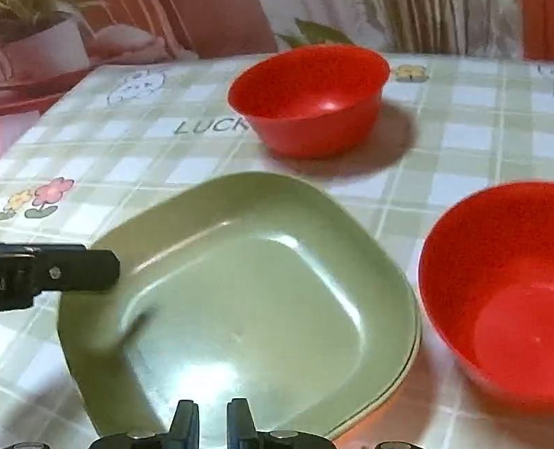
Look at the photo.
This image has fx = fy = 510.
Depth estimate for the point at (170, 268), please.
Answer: 25.9 cm
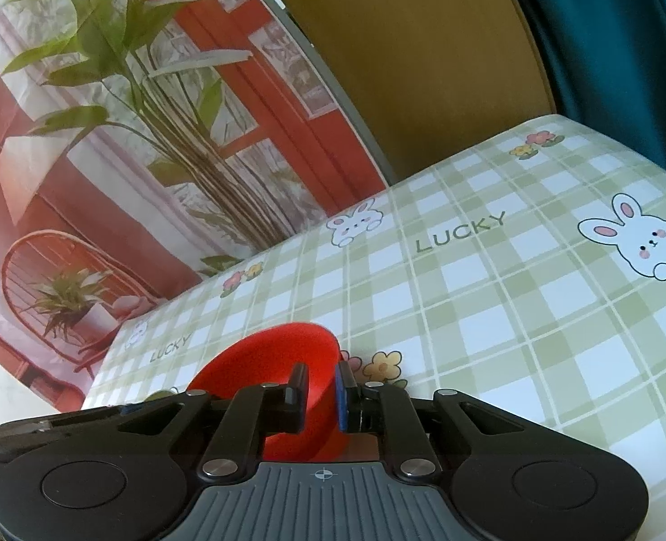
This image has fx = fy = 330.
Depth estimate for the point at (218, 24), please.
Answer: 33.1 cm
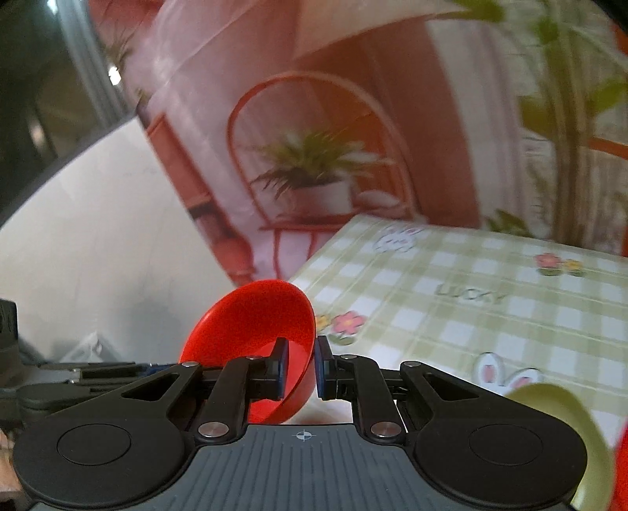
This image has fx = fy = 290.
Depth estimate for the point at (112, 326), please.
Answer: 101.1 cm
